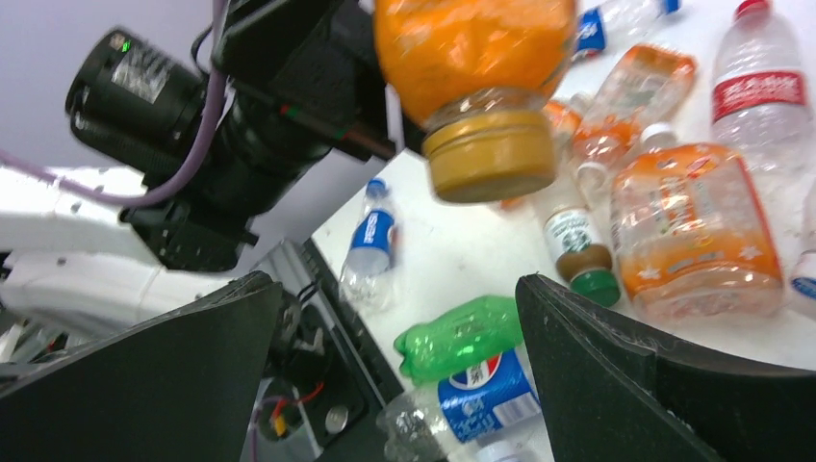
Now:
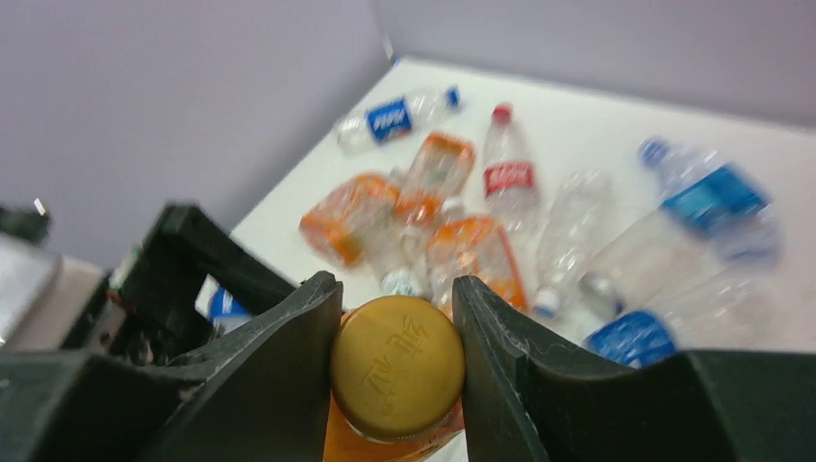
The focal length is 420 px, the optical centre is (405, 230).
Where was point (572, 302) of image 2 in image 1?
out of view
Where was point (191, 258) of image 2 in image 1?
moved
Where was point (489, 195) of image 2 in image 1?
[720, 120]
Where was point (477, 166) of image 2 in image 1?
[702, 86]
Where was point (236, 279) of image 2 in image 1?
moved
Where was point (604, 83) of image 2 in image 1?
out of view
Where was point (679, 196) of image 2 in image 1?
out of view
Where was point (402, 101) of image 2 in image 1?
[596, 12]
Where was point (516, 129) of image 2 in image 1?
[779, 27]
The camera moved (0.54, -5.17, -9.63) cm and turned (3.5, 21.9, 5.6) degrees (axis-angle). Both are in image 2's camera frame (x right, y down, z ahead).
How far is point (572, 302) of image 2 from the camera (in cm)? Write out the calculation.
Match in image 1: out of view, so can't triangulate
Depth by eye: about 50.0 cm
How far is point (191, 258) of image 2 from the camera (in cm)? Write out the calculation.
Match in image 1: it moved, so can't triangulate
Depth by eye: about 23.3 cm
